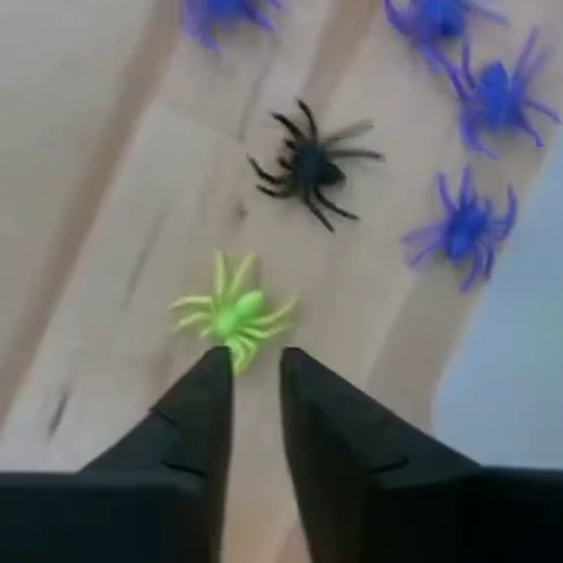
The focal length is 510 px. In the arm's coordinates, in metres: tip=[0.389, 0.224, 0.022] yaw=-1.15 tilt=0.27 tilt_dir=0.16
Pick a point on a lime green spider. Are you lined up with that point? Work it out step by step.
Lime green spider: at (240, 326)
Spot straight below the gripper: (244, 346)
Offset right in the image: about -0.002 m
Offset up in the image: about 0.006 m
Image right, in the arm's axes = (cos(yaw), sin(yaw)) = (cos(-1.15), sin(-1.15)) = (0.408, -0.913)
Image up, in the arm's axes = (-sin(yaw), cos(yaw)) = (0.913, 0.408)
Move = offset right * image right + offset up * image up = -0.002 * (0.408, -0.913) + 0.006 * (0.913, 0.408) = (0.005, 0.004) m
New position = tip + move = (0.389, 0.224) + (0.005, 0.004) = (0.394, 0.228) m
Length of the move = sqrt(0.005^2 + 0.004^2) = 0.006 m
Lined up (within 0.02 m)? 0.006 < 0.02, so yes
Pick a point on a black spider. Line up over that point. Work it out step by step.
Black spider: at (313, 174)
Spot straight below the gripper: (244, 346)
Offset right in the image: about 0.017 m
Offset up in the image: about 0.046 m
Image right, in the arm's axes = (cos(yaw), sin(yaw)) = (cos(-1.15), sin(-1.15)) = (0.408, -0.913)
Image up, in the arm's axes = (-sin(yaw), cos(yaw)) = (0.913, 0.408)
Move = offset right * image right + offset up * image up = 0.017 * (0.408, -0.913) + 0.046 * (0.913, 0.408) = (0.049, 0.003) m
New position = tip + move = (0.389, 0.224) + (0.049, 0.003) = (0.438, 0.227) m
Length of the move = sqrt(0.049^2 + 0.003^2) = 0.049 m
Lined up before moving (within 0.02 m)? 0.049 >= 0.02, so no
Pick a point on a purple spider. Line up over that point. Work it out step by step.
Purple spider: at (466, 235)
Spot straight below the gripper: (244, 346)
Offset right in the image: about 0.063 m
Offset up in the image: about 0.030 m
Image right, in the arm's axes = (cos(yaw), sin(yaw)) = (cos(-1.15), sin(-1.15)) = (0.408, -0.913)
Image up, in the arm's axes = (-sin(yaw), cos(yaw)) = (0.913, 0.408)
Move = offset right * image right + offset up * image up = 0.063 * (0.408, -0.913) + 0.030 * (0.913, 0.408) = (0.053, -0.045) m
New position = tip + move = (0.389, 0.224) + (0.053, -0.045) = (0.442, 0.179) m
Length of the move = sqrt(0.053^2 + (-0.045)^2) = 0.070 m
Lined up before moving (within 0.02 m)? 0.070 >= 0.02, so no
